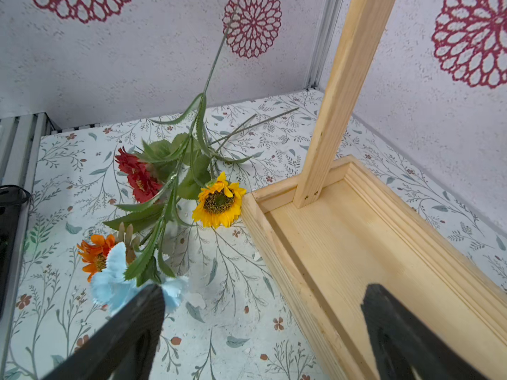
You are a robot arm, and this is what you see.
Is the red bloom at [145, 183] currently to the right of your hand? No.
Will moving the gripper forward by 40 centimetres overshoot the sunflower at [220, 198] at the fingertips? Yes.
As seen in the picture, which way should the gripper move horizontally to close the gap between itself and the sunflower at [220, 198]? Left.
